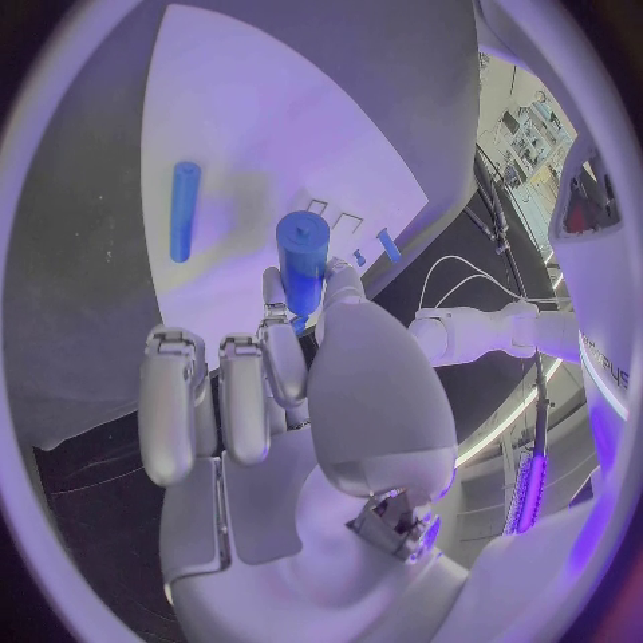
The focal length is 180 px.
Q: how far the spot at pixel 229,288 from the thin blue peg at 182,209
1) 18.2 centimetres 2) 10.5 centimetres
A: 2)
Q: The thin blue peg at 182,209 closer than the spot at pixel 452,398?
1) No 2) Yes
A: 2)
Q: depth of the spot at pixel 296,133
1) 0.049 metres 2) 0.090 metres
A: 2)
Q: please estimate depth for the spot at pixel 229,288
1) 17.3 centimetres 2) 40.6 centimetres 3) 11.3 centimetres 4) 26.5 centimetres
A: 1)
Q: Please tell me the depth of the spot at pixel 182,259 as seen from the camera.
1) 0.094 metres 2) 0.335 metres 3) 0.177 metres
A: 1)
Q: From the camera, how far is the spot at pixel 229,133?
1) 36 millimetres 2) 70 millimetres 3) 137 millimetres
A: 2)
